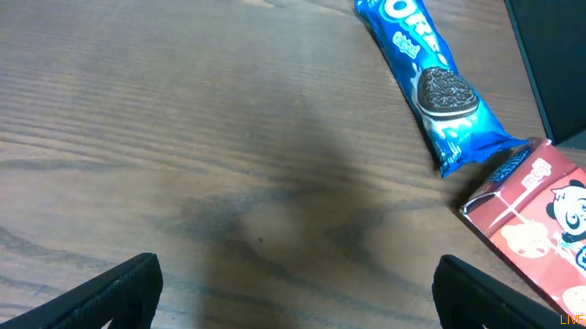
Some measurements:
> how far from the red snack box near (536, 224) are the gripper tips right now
roughly 161 mm
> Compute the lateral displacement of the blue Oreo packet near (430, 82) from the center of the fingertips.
My estimate is 97 mm right.
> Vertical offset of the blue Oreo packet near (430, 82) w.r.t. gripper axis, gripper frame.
Shift 32 mm up to line up.
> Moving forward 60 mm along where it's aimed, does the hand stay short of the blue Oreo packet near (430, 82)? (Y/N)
Y
